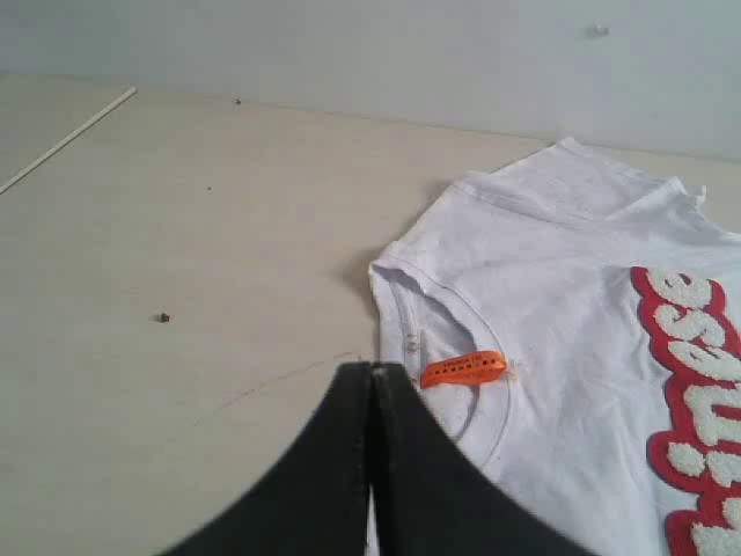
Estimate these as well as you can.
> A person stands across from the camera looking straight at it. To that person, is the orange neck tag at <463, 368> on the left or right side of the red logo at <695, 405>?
Right
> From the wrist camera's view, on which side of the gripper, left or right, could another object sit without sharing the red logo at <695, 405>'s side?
Left
